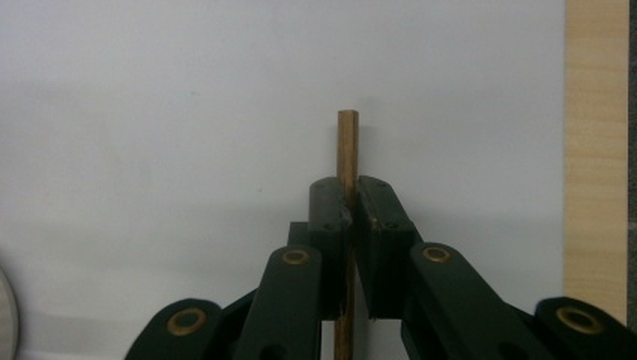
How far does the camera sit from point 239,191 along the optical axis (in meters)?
0.123

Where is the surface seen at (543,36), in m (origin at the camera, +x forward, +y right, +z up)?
(0.118, 0.082, 0.052)

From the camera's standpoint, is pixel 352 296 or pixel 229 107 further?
pixel 229 107

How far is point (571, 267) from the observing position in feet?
0.424

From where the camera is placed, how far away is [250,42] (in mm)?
126

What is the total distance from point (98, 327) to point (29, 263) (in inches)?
1.51

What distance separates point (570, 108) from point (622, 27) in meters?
0.039

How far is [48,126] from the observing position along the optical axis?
0.131 m

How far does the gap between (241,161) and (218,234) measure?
2.9 centimetres

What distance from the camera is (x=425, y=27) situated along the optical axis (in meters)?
0.121

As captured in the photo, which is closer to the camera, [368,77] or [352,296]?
[352,296]

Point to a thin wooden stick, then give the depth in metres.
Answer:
(346, 147), 0.096 metres

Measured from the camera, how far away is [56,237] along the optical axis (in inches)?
5.05

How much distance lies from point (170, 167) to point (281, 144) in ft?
0.145

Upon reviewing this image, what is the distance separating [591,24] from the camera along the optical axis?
132mm

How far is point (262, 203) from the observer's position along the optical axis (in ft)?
0.401

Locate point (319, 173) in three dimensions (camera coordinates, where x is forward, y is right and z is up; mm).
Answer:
(121, 0, 3)
